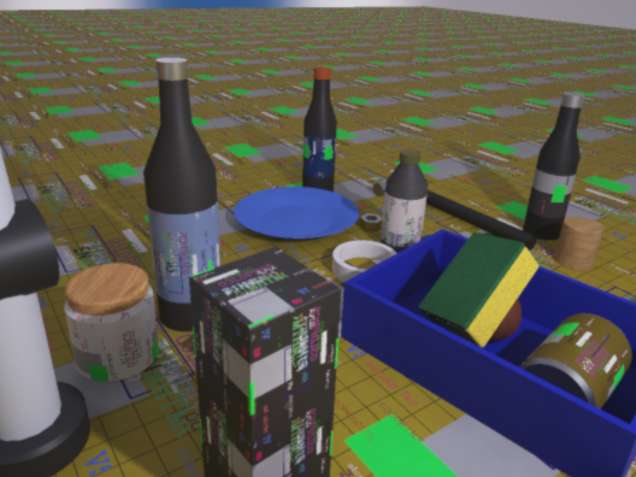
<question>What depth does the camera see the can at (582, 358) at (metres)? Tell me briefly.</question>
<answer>Approximately 0.495 metres.</answer>
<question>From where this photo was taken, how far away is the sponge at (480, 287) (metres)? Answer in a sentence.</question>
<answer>The sponge at (480, 287) sits about 0.558 metres away.</answer>
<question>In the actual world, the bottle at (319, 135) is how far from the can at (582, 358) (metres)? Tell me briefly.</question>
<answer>0.588 metres or so.</answer>
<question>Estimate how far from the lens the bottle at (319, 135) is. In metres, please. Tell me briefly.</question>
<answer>0.946 metres or so.</answer>
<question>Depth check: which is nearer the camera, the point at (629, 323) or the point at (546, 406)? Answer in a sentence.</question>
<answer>The point at (546, 406) is closest.</answer>
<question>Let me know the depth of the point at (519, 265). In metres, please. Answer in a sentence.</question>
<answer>I'd estimate 0.561 metres.</answer>
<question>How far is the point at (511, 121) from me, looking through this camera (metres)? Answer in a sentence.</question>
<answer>The depth is 1.562 metres.</answer>
